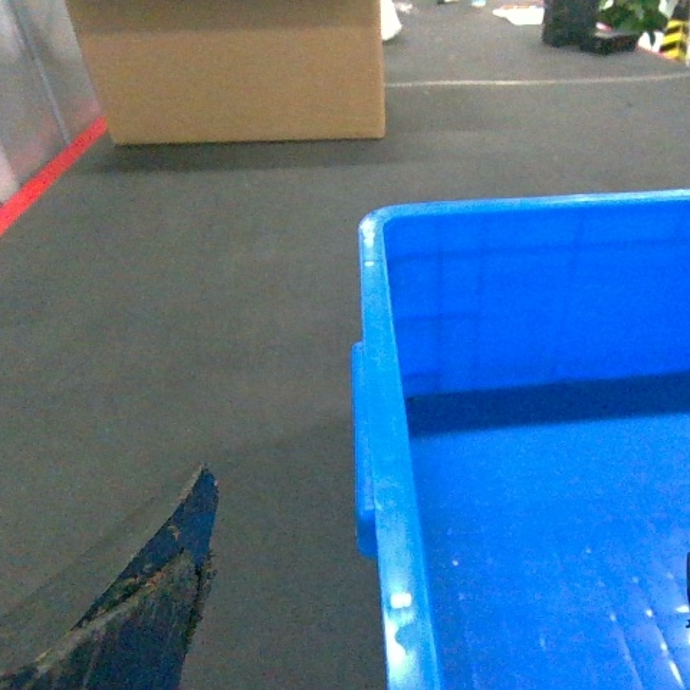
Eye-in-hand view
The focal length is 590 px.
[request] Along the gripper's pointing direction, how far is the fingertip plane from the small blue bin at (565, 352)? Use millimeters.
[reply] 318 mm from the fingertips.
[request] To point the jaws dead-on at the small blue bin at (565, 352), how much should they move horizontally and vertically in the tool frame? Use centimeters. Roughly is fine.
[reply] You'd move 11 cm to the right and 16 cm down.
